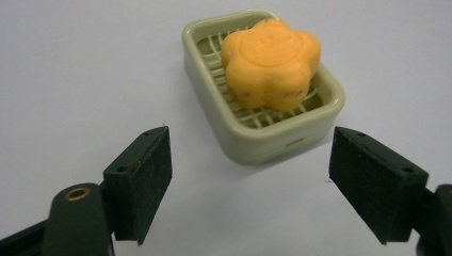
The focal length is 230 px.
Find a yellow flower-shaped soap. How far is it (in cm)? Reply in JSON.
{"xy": [270, 52], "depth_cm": 13.8}
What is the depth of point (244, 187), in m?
0.148
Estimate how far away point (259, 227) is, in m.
0.135
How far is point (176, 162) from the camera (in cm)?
15.6
